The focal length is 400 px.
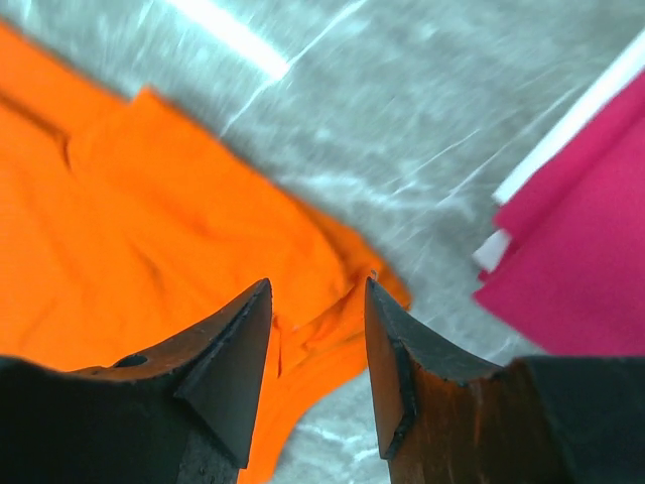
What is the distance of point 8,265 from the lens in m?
0.268

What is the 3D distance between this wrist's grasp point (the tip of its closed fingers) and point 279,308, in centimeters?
8.2

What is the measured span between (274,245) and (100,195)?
0.111 meters

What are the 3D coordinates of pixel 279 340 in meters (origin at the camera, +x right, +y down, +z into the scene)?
(-0.032, 0.062, 0.247)

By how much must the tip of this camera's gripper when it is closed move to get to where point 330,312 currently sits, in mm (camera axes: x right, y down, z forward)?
(5, 24, 85)

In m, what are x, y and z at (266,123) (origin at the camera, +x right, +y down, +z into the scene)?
(-0.038, -0.069, 0.233)

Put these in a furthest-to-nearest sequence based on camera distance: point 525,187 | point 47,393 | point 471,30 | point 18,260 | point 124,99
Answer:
point 18,260, point 124,99, point 471,30, point 525,187, point 47,393

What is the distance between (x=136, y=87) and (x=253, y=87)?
7.0cm

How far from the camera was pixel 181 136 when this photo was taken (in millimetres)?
223

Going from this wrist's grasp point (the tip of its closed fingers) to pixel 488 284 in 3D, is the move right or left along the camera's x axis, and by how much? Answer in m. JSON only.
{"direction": "right", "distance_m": 0.080}

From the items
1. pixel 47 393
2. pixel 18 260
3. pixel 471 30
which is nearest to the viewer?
pixel 47 393

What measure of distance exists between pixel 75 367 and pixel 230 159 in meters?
0.201

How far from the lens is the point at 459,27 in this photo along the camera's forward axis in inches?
8.39

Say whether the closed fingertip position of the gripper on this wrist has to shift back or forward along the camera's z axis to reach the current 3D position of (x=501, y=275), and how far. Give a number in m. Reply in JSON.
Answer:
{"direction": "forward", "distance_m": 0.034}

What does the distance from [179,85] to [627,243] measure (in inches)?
9.50

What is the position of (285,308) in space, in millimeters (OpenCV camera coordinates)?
(-25, 38, 224)

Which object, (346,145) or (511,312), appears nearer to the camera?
(511,312)

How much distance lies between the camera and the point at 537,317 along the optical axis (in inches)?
7.26

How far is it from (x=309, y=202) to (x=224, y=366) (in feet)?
0.547

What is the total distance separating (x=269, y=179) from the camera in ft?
0.795

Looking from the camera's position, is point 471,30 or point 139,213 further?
point 139,213

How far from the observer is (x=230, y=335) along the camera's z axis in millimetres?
93

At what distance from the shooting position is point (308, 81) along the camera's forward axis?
0.740ft

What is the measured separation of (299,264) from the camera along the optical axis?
0.223 metres

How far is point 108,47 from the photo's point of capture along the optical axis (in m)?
0.227

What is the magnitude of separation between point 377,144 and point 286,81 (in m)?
0.063

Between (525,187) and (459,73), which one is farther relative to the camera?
(459,73)
